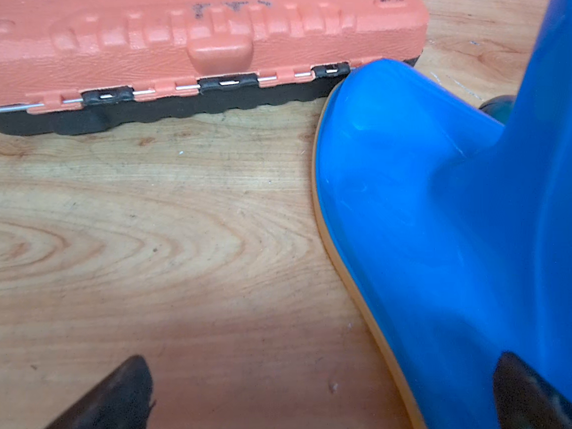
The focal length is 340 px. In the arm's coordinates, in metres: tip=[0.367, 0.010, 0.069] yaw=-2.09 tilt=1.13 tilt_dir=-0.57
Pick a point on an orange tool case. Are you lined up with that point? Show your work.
Orange tool case: at (114, 16)
Where the gripper would land, going straight down: (306, 398)
Gap right in the image: about -0.105 m
Gap up in the image: about 0.149 m
Image right, in the arm's axes = (cos(yaw), sin(yaw)) = (cos(-2.09), sin(-2.09)) = (-0.496, -0.868)
Image up, in the arm's axes = (-sin(yaw), cos(yaw)) = (0.868, -0.496)
Move = gap right * image right + gap up * image up = -0.105 * (-0.496, -0.868) + 0.149 * (0.868, -0.496) = (0.181, 0.017) m
Target = tip + move = (0.367, 0.010) + (0.181, 0.017) = (0.548, 0.027) m
Length of the move = sqrt(0.181^2 + 0.017^2) = 0.182 m
Lined up (within 0.02 m)? 0.182 >= 0.02, so no
